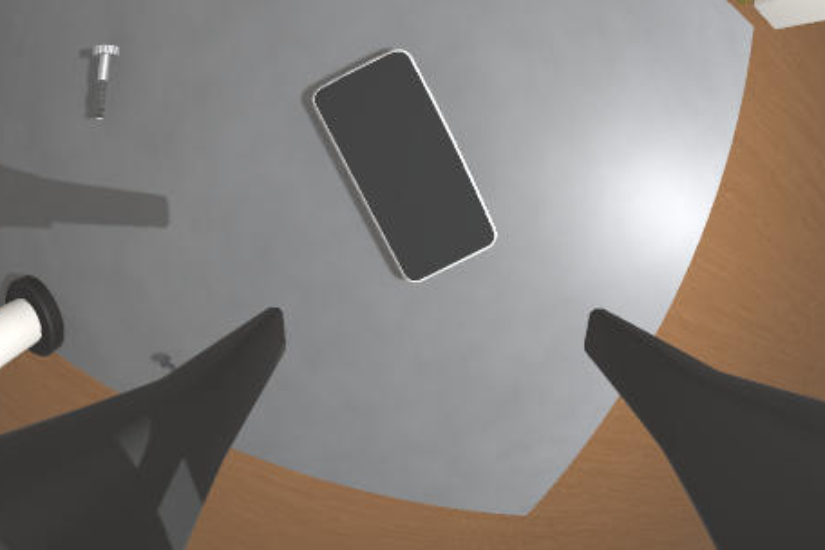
claw alignment to the phone at (406,165) ... Left: 1.2 centimeters, up: 5.4 centimeters.
the bolt at (104,75) left/right of gripper ... Left.
in-plane offset from the tool axis to the point at (558,225) ... Right: 10.6 centimeters, up: 1.1 centimeters.
the bolt at (104,75) above/below tool axis (wrist cam) ... Up: 13.9 centimeters.
forward reach from the gripper tips to the point at (558,225) ... 16.1 centimeters.
the point at (458,190) L-R distance from jaws ... Right: 2.5 centimeters.
